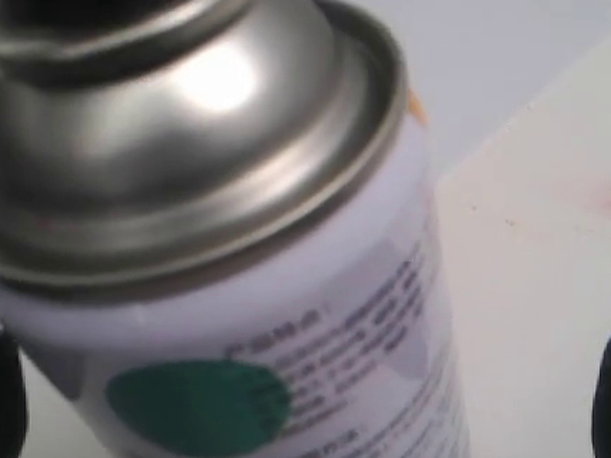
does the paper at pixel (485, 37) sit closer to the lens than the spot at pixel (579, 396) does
No

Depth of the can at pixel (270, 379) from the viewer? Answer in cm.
7.7 cm

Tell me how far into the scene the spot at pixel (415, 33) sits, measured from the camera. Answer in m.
0.336 m

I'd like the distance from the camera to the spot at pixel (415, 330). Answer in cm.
9.0 cm

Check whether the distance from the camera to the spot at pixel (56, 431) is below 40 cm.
Yes

